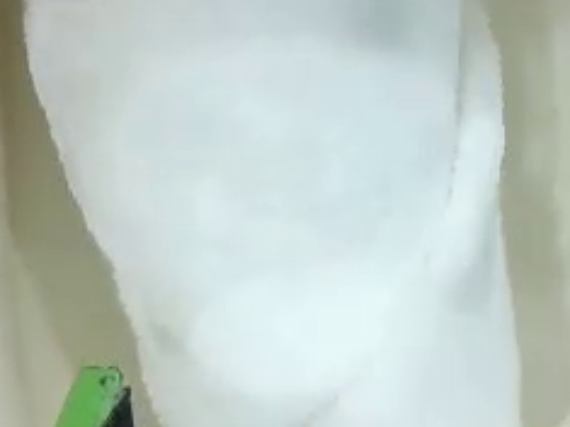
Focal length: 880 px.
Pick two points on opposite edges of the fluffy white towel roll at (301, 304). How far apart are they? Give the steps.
Physical size: about 6.9 cm
Opposite edges: (139, 360), (502, 237)
Apparent size = sqrt((502 - 139)^2 + (360 - 237)^2) = 383 px
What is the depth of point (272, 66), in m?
0.129
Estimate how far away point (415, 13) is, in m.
0.138
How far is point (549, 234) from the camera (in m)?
0.247
